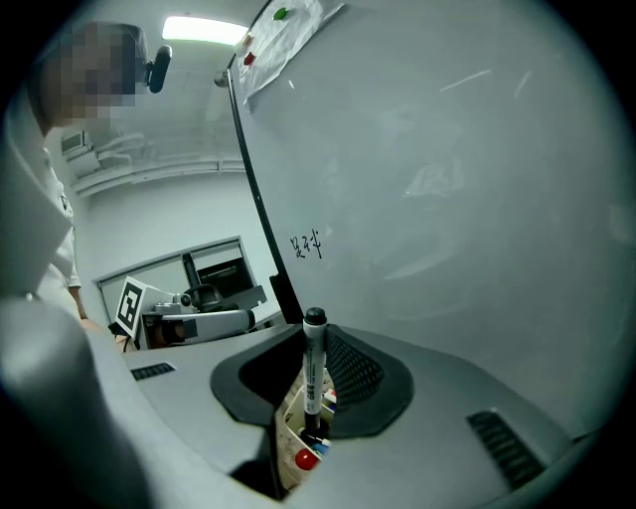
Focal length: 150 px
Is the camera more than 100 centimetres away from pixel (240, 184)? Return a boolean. true
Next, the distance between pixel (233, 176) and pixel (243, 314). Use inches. 106.6 inches
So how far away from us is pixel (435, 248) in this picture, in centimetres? 7.8 centimetres
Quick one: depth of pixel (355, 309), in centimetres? 13.7 centimetres
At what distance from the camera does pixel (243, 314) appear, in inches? 5.8 inches
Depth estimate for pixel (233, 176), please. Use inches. 83.5 inches
